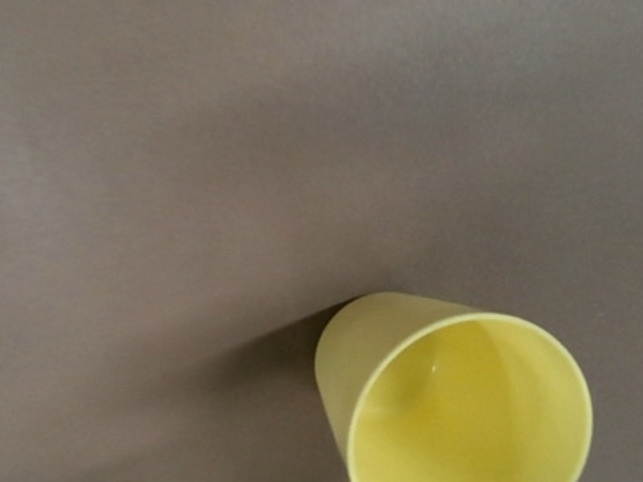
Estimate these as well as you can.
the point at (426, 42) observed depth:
25.7 cm.
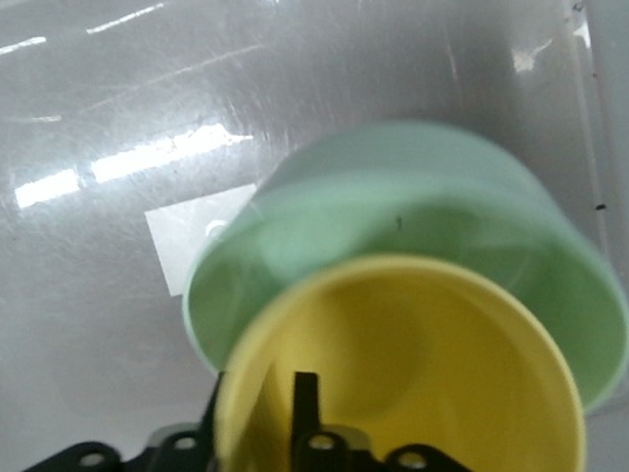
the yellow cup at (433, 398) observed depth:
18.5 cm.
